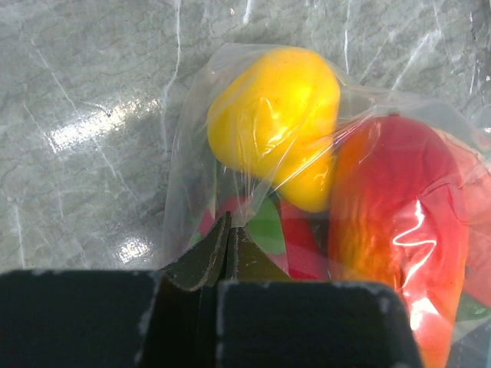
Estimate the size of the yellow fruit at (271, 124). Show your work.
Real span ≈ 6.6 cm
Edge pixels: (267, 179), (278, 48)
Span in the image = √((278 − 267)² + (179 − 48)²) = 131 px
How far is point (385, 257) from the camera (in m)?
0.126
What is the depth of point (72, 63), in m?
0.176
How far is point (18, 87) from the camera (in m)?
0.170
